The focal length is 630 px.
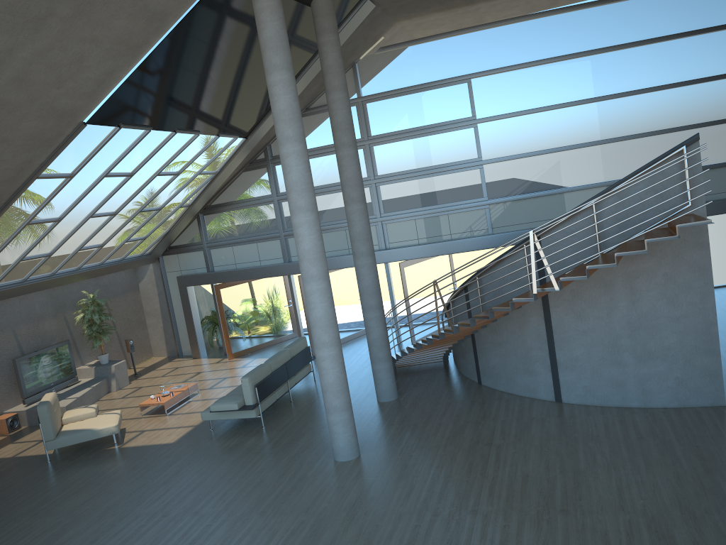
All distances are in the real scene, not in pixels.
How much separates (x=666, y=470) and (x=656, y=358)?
6.65 ft

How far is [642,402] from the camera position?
28.9ft

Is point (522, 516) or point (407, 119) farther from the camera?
point (407, 119)

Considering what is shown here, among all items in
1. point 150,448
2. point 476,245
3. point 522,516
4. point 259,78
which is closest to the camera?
point 522,516

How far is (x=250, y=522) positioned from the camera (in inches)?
292

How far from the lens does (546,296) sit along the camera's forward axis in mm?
9329

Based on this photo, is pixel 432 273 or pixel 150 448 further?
pixel 432 273

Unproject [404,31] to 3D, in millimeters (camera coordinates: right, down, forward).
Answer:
(954, -5534, 14456)

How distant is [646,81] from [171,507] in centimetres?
1201

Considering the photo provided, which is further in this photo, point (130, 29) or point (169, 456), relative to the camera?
point (169, 456)

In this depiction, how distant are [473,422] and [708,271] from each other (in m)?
3.82

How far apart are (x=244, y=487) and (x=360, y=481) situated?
1.62 meters

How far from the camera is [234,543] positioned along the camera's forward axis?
699cm

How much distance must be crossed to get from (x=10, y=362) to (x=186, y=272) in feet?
16.0

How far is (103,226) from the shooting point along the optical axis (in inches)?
505

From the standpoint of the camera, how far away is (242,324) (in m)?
16.5

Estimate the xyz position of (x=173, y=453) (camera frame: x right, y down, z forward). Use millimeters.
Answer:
(-3051, 2915, 10116)

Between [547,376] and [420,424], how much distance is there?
2081 mm

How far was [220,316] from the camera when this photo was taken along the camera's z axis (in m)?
16.1

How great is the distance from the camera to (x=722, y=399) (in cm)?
844

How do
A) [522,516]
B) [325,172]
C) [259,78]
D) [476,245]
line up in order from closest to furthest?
[522,516]
[259,78]
[476,245]
[325,172]

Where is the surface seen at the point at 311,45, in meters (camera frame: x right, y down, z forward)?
(-0.95, -4.22, 11.67)

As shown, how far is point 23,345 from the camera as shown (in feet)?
45.7
